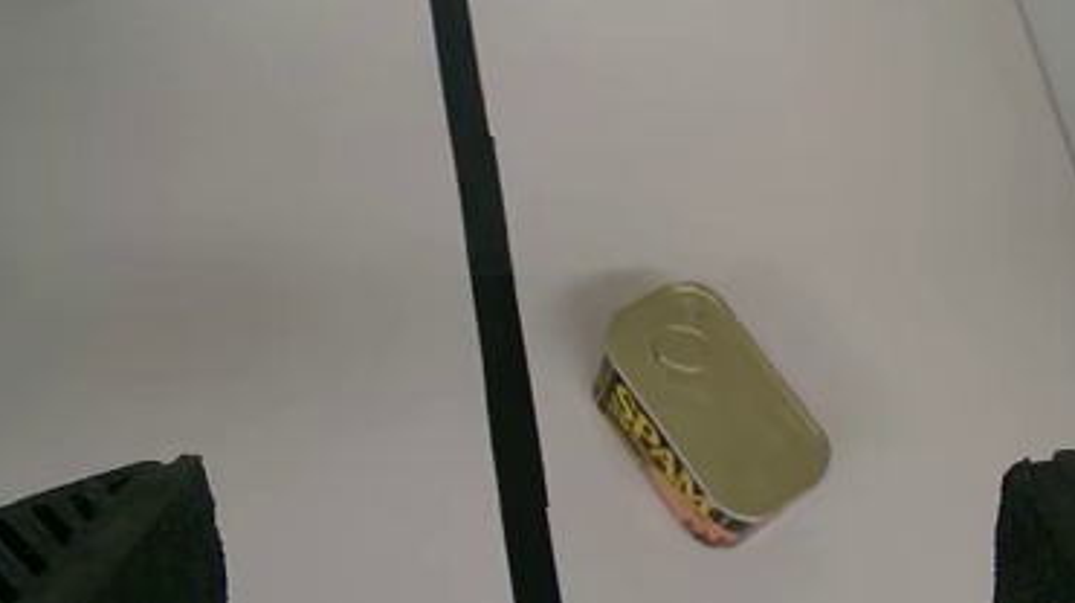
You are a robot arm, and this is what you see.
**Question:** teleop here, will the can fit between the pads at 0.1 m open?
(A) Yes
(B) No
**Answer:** A

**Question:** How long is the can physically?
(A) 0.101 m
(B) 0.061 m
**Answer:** A

